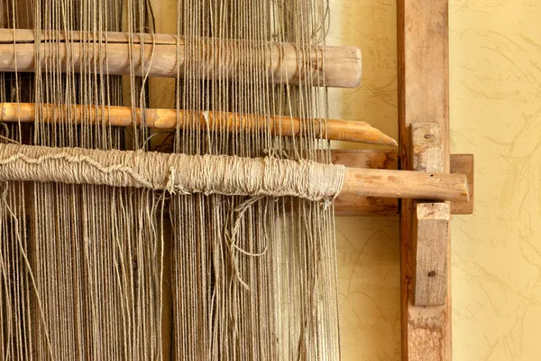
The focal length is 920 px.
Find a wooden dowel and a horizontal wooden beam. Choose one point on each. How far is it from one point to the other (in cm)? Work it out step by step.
Wooden dowel: pixel (405, 185), depth ≈ 121.7 cm
Horizontal wooden beam: pixel (390, 164), depth ≈ 130.9 cm
Offset in the image plane ≈ 3.0 cm
Depth offset = 130.9 - 121.7 = 9.2 cm
Distance = √(offset in the image plane² + depth offset²) = √(3.0² + 9.2²) = 9.7 cm
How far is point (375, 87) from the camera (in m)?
1.368
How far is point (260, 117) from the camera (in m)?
1.240
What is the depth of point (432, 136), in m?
1.275
